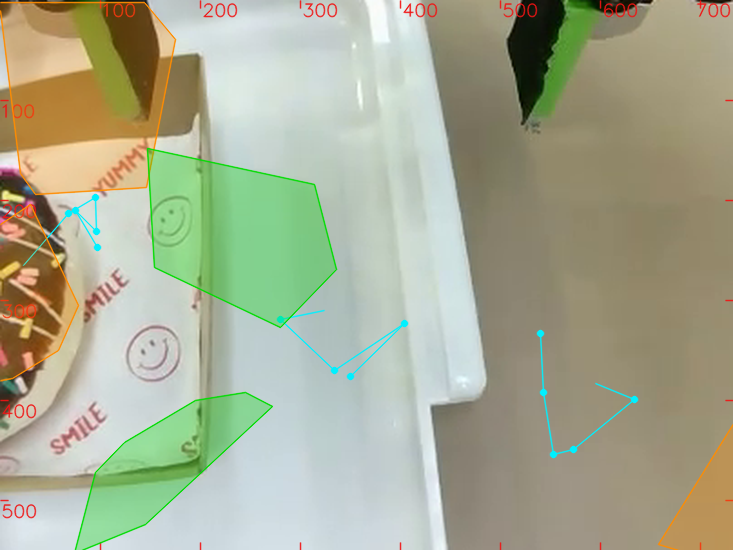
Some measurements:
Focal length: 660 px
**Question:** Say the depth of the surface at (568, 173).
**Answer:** Maybe 22.7 centimetres.

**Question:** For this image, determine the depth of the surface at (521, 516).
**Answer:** Its depth is about 18.5 centimetres.

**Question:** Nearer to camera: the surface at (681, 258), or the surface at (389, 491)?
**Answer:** Looks like the surface at (389, 491).

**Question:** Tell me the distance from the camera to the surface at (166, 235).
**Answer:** Approximately 21.1 centimetres.

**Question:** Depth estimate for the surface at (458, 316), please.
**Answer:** 17.8 centimetres or so.

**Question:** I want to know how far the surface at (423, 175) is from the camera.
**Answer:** I'd say 19.5 centimetres.

